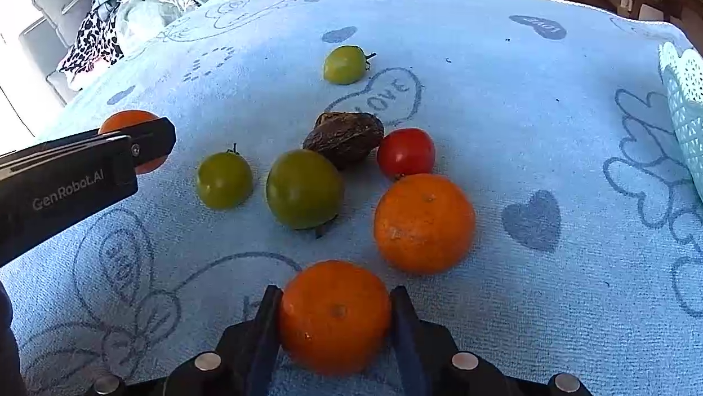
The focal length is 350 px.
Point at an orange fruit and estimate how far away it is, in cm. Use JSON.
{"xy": [336, 307], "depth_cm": 10.0}
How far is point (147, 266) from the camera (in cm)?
15.9
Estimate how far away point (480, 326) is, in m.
0.116
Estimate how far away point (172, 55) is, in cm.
34.4
